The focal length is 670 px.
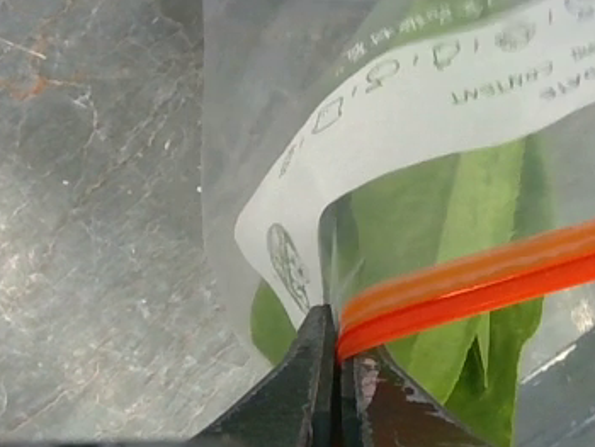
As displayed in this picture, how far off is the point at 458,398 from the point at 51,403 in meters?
0.228

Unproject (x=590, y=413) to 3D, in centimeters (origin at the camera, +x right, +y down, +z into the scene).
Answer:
(21.0, 13.7, 45.8)

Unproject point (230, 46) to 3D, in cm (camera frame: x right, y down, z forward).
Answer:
(-3.3, -8.7, 33.0)

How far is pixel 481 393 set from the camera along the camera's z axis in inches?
7.78

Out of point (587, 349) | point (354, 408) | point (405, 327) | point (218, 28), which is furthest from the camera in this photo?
point (587, 349)

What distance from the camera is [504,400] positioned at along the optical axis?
7.82 inches

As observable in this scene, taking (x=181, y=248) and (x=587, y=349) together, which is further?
(x=587, y=349)

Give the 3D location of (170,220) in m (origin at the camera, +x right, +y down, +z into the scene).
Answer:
(-0.063, -0.002, 0.339)

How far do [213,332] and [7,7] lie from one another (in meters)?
0.183

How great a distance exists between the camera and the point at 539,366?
0.436 m

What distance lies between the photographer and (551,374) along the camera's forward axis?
44.0cm

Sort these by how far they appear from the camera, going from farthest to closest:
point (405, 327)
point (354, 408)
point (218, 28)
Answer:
1. point (218, 28)
2. point (405, 327)
3. point (354, 408)

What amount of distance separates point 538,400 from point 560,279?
0.374 meters

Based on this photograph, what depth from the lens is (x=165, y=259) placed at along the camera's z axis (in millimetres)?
343

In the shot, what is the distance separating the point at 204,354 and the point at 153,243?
6.8 cm

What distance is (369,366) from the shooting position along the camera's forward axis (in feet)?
0.336

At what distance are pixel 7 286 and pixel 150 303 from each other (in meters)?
0.067

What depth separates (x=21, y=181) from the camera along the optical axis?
0.315m

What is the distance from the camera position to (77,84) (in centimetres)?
31.2

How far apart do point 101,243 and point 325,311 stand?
0.728 ft

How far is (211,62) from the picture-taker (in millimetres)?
328

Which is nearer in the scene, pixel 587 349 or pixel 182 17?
pixel 182 17

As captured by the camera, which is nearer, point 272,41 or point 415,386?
point 415,386
